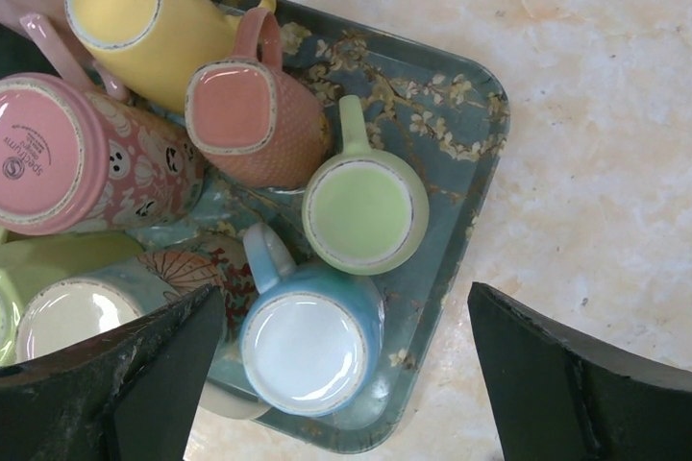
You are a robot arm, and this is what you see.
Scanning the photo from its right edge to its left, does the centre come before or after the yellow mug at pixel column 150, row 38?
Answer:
before
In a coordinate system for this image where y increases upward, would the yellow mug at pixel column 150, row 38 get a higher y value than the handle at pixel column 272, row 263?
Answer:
yes
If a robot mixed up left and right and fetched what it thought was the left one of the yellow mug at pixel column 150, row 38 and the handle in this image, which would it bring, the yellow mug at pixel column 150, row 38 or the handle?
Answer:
the handle
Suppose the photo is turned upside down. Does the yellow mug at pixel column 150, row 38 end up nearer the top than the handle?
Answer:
no
